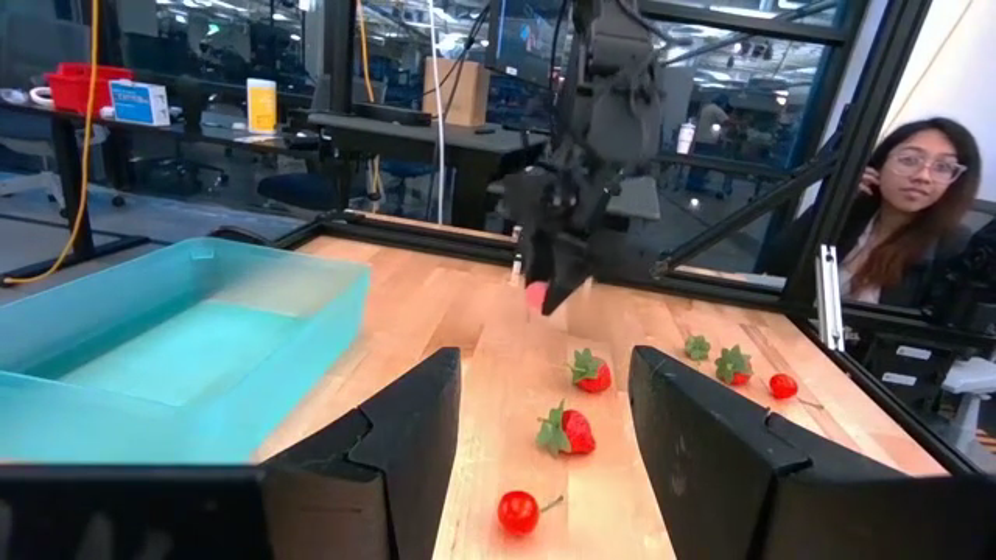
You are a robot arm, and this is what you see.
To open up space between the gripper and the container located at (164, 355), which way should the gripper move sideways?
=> right
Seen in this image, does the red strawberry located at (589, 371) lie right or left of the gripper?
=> right
